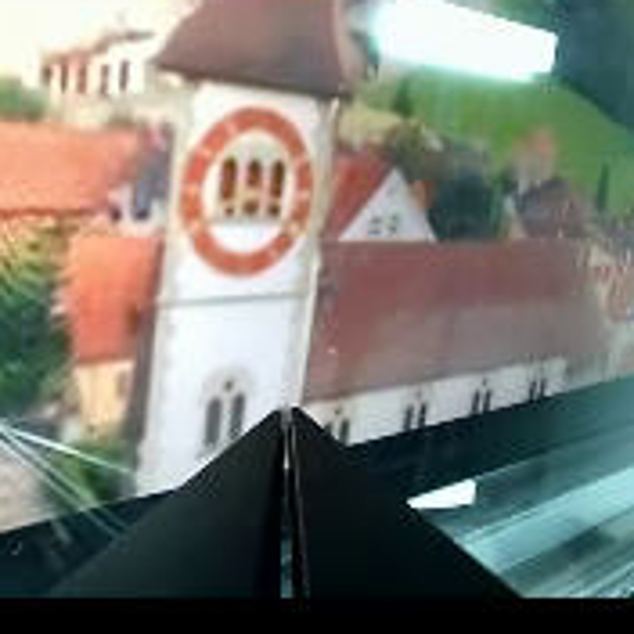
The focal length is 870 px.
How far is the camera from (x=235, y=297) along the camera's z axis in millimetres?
341

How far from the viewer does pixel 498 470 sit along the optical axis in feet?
1.783

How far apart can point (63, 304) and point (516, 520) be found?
1.249 ft

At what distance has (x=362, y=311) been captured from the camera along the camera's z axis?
0.400m

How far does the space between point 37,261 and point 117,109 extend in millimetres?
56

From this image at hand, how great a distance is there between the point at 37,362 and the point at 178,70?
109 millimetres

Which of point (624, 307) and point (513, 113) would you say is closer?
point (513, 113)

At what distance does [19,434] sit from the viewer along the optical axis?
0.954 ft

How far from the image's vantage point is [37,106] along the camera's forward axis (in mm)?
260

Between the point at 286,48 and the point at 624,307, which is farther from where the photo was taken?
the point at 624,307

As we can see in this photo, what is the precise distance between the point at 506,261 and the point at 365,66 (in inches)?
6.40

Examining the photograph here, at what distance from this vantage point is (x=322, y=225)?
364mm

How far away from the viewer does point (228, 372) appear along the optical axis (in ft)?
1.154

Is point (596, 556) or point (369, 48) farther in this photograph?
point (596, 556)

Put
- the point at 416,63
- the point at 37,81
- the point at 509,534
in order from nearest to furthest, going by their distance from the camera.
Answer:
the point at 37,81
the point at 416,63
the point at 509,534

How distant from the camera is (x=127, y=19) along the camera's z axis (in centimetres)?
27.3

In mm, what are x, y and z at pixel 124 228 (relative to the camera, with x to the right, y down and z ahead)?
(-66, -30, 294)

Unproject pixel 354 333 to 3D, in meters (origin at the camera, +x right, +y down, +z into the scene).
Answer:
(0.017, 0.008, 0.402)

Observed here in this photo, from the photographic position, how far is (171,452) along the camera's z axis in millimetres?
343

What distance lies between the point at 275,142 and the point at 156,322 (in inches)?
3.25

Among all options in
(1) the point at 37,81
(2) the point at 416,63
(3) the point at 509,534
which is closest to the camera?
(1) the point at 37,81

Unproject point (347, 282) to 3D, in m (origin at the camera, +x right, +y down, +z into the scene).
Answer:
(0.014, -0.015, 0.387)

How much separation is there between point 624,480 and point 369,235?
0.388 metres
